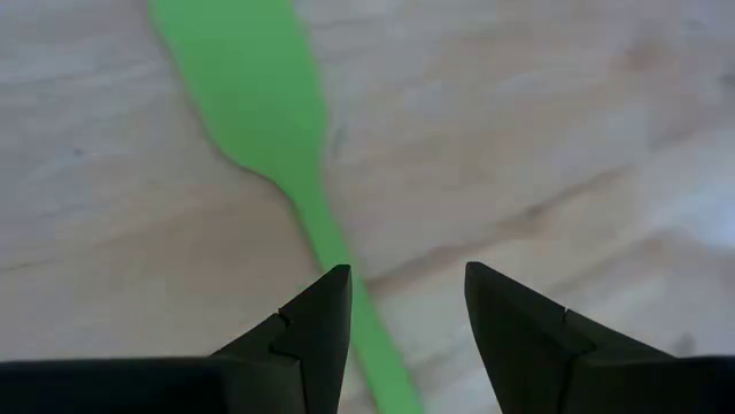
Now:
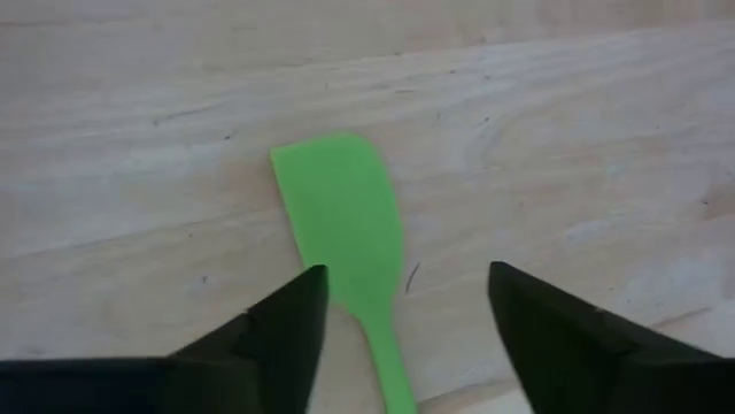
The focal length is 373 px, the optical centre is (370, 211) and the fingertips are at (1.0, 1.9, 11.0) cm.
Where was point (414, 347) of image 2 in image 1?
[349, 218]
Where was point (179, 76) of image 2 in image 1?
out of view
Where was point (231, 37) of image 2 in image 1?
out of view
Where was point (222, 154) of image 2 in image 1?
out of view
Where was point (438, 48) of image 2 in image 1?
out of view
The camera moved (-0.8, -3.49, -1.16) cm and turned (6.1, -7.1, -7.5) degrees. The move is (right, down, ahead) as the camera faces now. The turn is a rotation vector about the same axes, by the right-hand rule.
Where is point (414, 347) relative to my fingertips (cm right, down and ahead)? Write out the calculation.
In image 1: (349, 218)
Lens distortion: small
With the camera's turn undone = (349, 218) rotated by (-6.1, 7.1, 7.5) degrees = (392, 258)
Parallax in y = 258 − 347 = -89 px
Pixels from centre = 258 − 211 = 47 px
Depth = (focal length × move down − pixels from centre × move ahead) / parallax = (373 × (-3.49) − 47 × (-1.16)) / (-89) = (-1301.77 − (-54.52)) / (-89) = -1247.25 / (-89) = 14.0 cm
Right of the camera = (x − centre x) × depth / focal length = (414 − 370) × 14.0 / 373 = 1.7 cm
Down from the camera = (y − centre y) × depth / focal length = (347 − 211) × 14.0 / 373 = 5.1 cm
From the fingertips = (right, down, depth) − fingertips = (1.7, 5.1, 14.0) − (1.0, 1.9, 11.0) = (0.7, 3.2, 3.0) cm
Between the fingers? no
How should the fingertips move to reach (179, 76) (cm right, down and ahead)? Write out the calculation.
In image 1: out of view, so can't triangulate
Depth by eye ≈ 10.8 cm
Right of the camera = (x − centre x) × depth / focal length = (179 − 370) × 10.8 / 373 = -5.5 cm
Down from the camera = (y − centre y) × depth / focal length = (76 − 211) × 10.8 / 373 = -3.9 cm
From the fingertips = (right, down, depth) − fingertips = (-5.5, -3.9, 10.8) − (1.0, 1.9, 11.0) = (-6.5, -5.8, -0.2) cm
Between the fingers? no
